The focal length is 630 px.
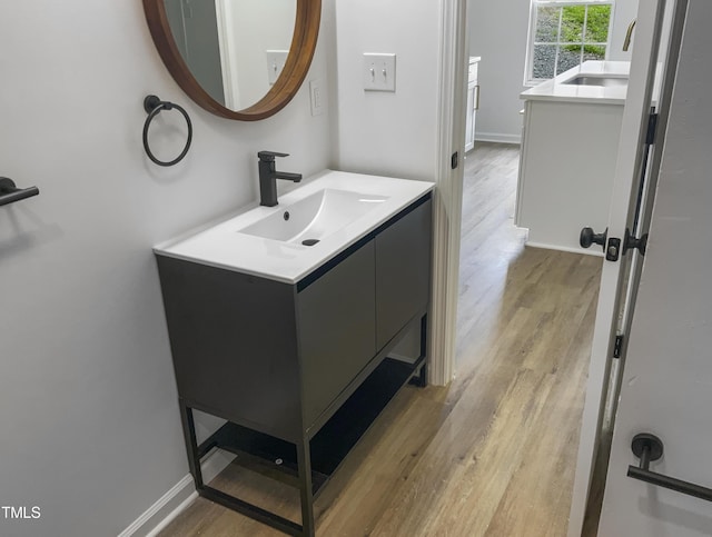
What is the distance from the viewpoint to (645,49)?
3.67 feet

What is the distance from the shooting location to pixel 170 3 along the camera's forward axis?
1.54m

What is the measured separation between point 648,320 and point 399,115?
4.38ft

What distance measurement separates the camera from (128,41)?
147 centimetres

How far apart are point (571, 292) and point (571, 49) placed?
149 inches

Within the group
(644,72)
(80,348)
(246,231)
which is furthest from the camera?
(246,231)

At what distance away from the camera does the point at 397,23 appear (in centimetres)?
206

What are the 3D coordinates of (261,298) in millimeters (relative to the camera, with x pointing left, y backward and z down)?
(228, -1519, 73)

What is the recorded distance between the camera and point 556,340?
2840mm

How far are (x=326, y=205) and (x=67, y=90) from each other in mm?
942

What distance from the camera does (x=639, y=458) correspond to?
1.13m

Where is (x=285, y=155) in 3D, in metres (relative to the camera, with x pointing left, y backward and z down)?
(0.22, -1.91, -0.35)

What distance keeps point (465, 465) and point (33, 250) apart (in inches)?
57.9

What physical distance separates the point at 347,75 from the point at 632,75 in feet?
4.03

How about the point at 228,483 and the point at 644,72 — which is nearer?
the point at 644,72

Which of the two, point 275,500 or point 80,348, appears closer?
point 80,348

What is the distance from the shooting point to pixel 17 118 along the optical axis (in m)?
1.27

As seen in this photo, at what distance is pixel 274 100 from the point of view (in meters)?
1.97

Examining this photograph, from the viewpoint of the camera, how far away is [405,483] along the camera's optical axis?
2020 mm

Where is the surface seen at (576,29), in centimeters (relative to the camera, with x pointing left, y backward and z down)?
(-215, -609, -233)

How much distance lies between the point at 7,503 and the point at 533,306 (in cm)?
247

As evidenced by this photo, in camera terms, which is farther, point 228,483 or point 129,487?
point 228,483

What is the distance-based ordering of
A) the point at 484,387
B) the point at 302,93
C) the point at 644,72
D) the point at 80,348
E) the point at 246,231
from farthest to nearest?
the point at 484,387 → the point at 302,93 → the point at 246,231 → the point at 80,348 → the point at 644,72
